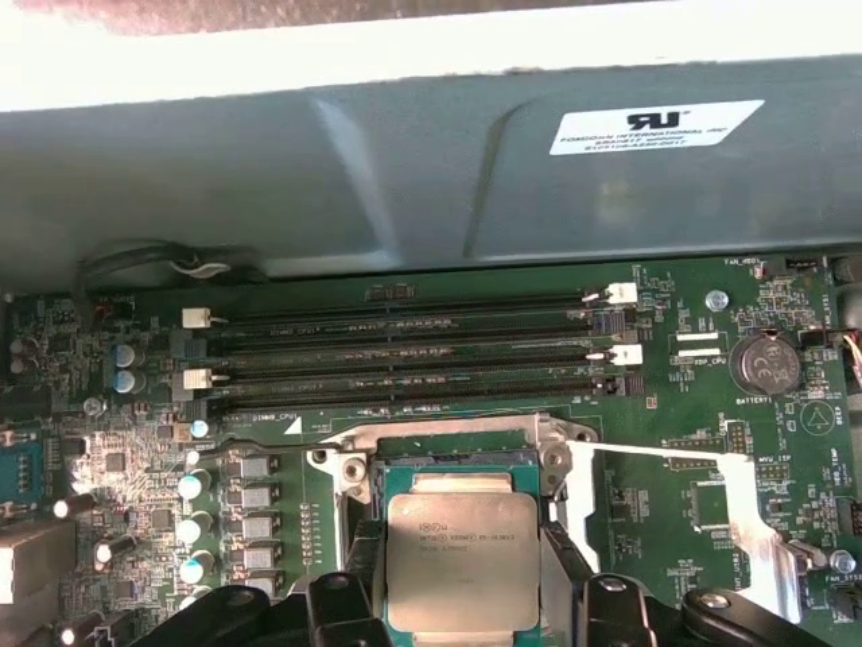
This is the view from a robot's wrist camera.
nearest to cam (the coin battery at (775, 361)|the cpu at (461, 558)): The cpu.
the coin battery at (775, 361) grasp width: 2 cm.
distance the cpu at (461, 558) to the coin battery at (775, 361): 13 cm.
